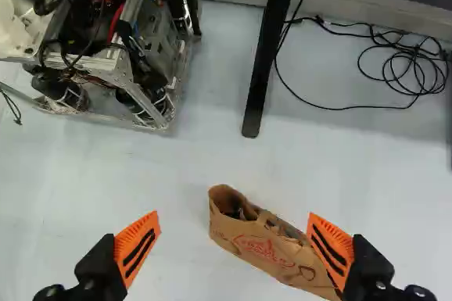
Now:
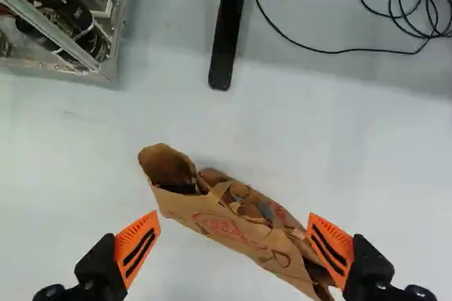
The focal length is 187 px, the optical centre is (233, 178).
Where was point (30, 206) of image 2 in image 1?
[94, 226]
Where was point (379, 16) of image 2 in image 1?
[375, 81]
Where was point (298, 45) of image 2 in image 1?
[310, 105]
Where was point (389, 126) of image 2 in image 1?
[389, 166]
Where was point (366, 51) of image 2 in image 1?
[365, 107]
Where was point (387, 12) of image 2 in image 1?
[381, 77]
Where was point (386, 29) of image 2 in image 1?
[381, 90]
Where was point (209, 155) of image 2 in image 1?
[241, 188]
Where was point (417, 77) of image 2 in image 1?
[410, 126]
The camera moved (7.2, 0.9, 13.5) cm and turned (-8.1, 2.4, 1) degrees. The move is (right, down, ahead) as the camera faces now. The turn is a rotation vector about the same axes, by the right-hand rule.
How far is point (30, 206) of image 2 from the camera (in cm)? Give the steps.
In image 1: (94, 226)
Lens distortion: too large to triangulate
Depth by eye ≈ 54.0 cm
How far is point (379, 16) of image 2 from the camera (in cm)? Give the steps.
In image 1: (375, 81)
Lens distortion: too large to triangulate
Depth by eye ≈ 57.7 cm
